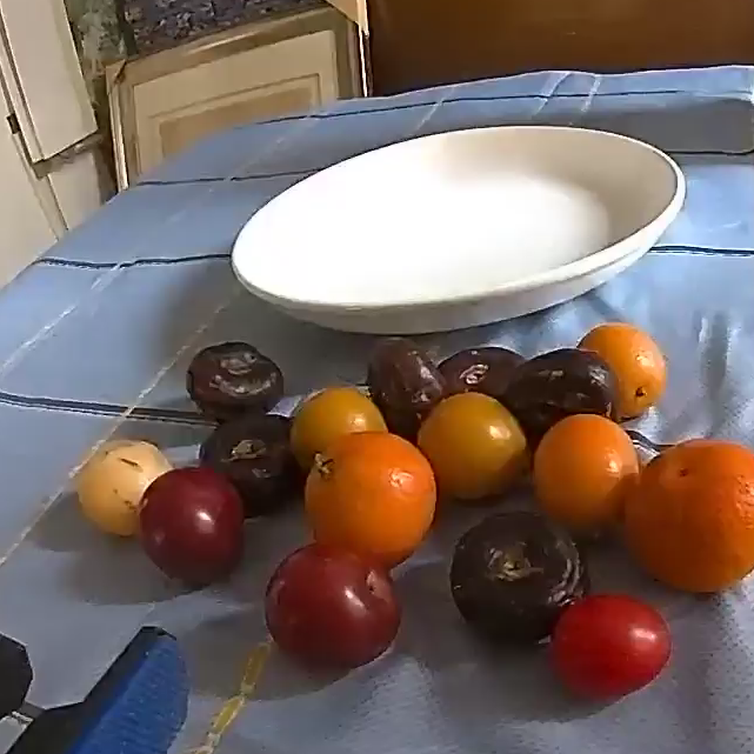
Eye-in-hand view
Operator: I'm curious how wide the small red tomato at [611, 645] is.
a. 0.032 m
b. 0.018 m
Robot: a
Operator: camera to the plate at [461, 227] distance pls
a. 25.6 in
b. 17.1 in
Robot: b
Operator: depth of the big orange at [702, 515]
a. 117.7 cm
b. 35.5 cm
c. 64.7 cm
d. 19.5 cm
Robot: d
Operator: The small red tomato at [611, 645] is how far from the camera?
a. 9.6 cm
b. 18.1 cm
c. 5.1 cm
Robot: b
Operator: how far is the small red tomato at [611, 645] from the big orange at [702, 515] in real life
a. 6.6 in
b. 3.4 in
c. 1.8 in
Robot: c
